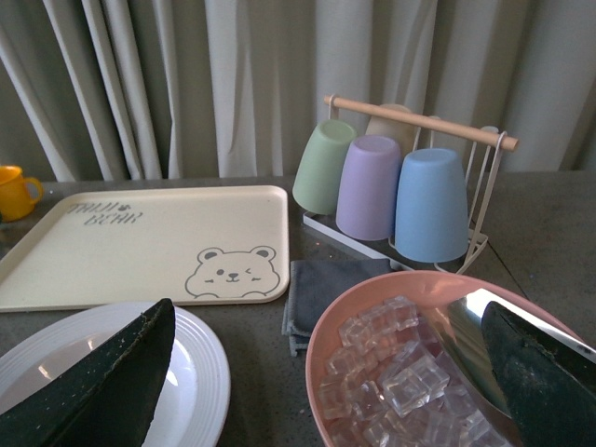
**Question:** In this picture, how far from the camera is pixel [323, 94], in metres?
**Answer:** 0.606 m or so.

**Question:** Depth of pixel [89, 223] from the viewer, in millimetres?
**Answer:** Somewhere near 572 mm.

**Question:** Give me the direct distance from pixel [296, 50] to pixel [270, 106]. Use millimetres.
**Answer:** They're about 97 mm apart.

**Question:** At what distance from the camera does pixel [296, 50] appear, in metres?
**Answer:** Roughly 0.590 m from the viewpoint.

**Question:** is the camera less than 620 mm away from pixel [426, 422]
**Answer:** yes

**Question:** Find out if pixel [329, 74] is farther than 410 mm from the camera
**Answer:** yes

